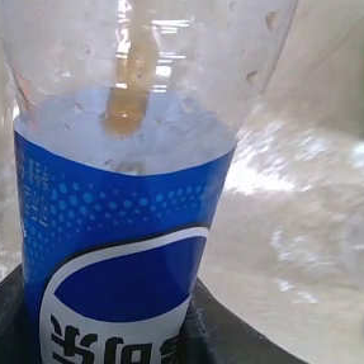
1. I'm trying to tell which is farther from the camera, the blue label at (123, 258) or the surface at (355, 273). Answer in a sentence.
The surface at (355, 273), it's more distant.
2. what's the real distance the blue label at (123, 258) to the surface at (338, 294)
Use cm. Roughly is fine. Tell me briefly.
Approximately 26cm.
3. Estimate how far from the lens the surface at (346, 70) is. Use cm. Roughly is fine. Tell me briefly.
31cm from the camera.
4. Can you tell how far the surface at (302, 76) is from the camera? Use cm. Roughly is fine. Tell me briefly.
31cm, roughly.
